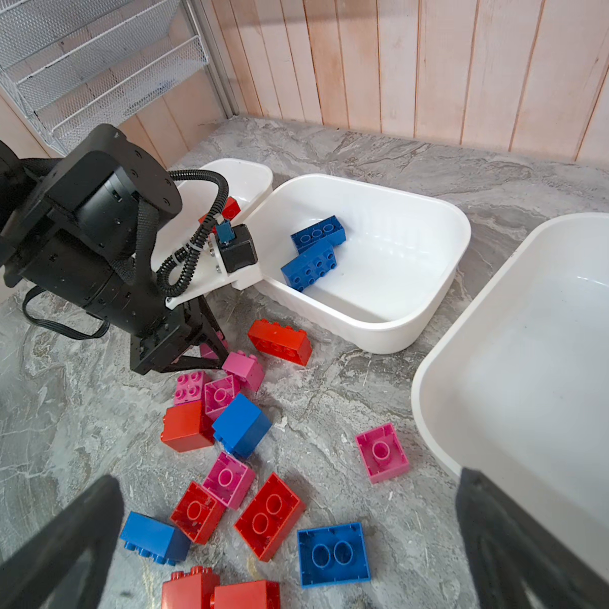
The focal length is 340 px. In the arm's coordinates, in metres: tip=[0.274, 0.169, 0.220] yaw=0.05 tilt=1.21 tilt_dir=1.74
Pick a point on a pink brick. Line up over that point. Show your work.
Pink brick: pixel (383, 455)
Where the gripper would land: (362, 566)
Gap right in the image ~ 0.027 m
Gap up in the image ~ 0.066 m
Image right, in the arm's axes = (cos(yaw), sin(yaw)) = (cos(0.05), sin(0.05)) = (0.999, 0.050)
Image up, in the arm's axes = (-sin(yaw), cos(yaw)) = (-0.050, 0.999)
Move = gap right * image right + gap up * image up = 0.027 * (0.999, 0.050) + 0.066 * (-0.050, 0.999) = (0.024, 0.067) m
New position = tip + move = (0.274, 0.169) + (0.024, 0.067) = (0.298, 0.236) m
Length of the move = sqrt(0.024**2 + 0.067**2) = 0.071 m
Lined up already (within 0.02 m)? 0.071 >= 0.02, so no
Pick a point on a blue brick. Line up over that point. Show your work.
Blue brick: pixel (332, 554)
Where the gripper would land: (362, 566)
Gap right in the image ~ -0.021 m
Gap up in the image ~ 0.007 m
Image right, in the arm's axes = (cos(yaw), sin(yaw)) = (cos(0.05), sin(0.05)) = (0.999, 0.050)
Image up, in the arm's axes = (-sin(yaw), cos(yaw)) = (-0.050, 0.999)
Move = gap right * image right + gap up * image up = -0.021 * (0.999, 0.050) + 0.007 * (-0.050, 0.999) = (-0.021, 0.006) m
New position = tip + move = (0.274, 0.169) + (-0.021, 0.006) = (0.253, 0.175) m
Length of the move = sqrt((-0.021)**2 + 0.006**2) = 0.022 m
Lined up already (within 0.02 m)? 0.022 >= 0.02, so no
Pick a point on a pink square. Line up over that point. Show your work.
Pink square: pixel (221, 390)
Where the gripper would land: (362, 566)
Gap right in the image ~ -0.117 m
Gap up in the image ~ 0.137 m
Image right, in the arm's axes = (cos(yaw), sin(yaw)) = (cos(0.05), sin(0.05)) = (0.999, 0.050)
Image up, in the arm's axes = (-sin(yaw), cos(yaw)) = (-0.050, 0.999)
Move = gap right * image right + gap up * image up = -0.117 * (0.999, 0.050) + 0.137 * (-0.050, 0.999) = (-0.124, 0.131) m
New position = tip + move = (0.274, 0.169) + (-0.124, 0.131) = (0.150, 0.300) m
Length of the move = sqrt((-0.124)**2 + 0.131**2) = 0.180 m
Lined up already (within 0.02 m)? 0.180 >= 0.02, so no
